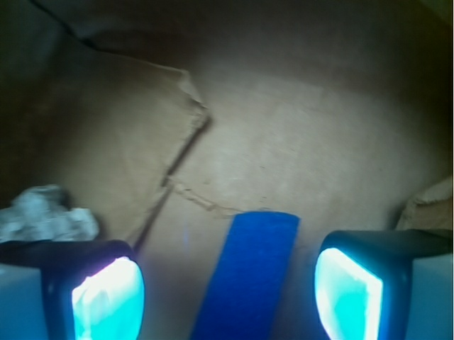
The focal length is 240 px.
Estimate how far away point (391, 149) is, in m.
0.10
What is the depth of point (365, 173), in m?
0.10
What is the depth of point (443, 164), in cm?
9.3
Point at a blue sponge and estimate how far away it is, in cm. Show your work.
Position in the image: (243, 292)
Endpoints: (214, 270), (280, 287)
Span in pixels = √((280 - 214)² + (287 - 270)²) = 68 px
True span ≈ 3.0 cm
Depth = focal length · true span / span in pixels = 240 · 3.0 / 68 = 10.6 cm
